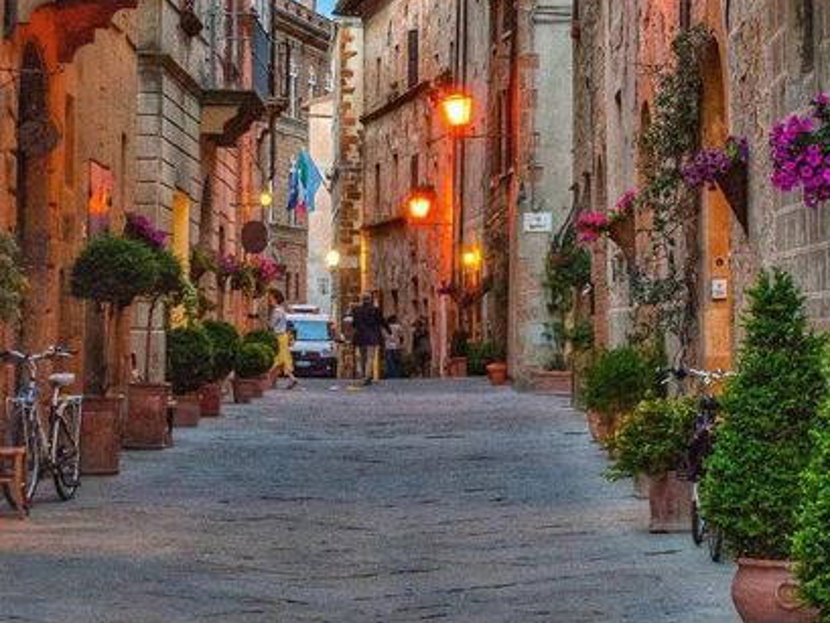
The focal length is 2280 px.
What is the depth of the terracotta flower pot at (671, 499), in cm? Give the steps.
Edge pixels: (670, 472), (670, 533)
Real size ~ 35.1 cm
Apparent size = 533 - 472 = 61 px
Depth = focal length * real size / apparent size = 2280 * 35.1 / 61 = 1311.9 cm
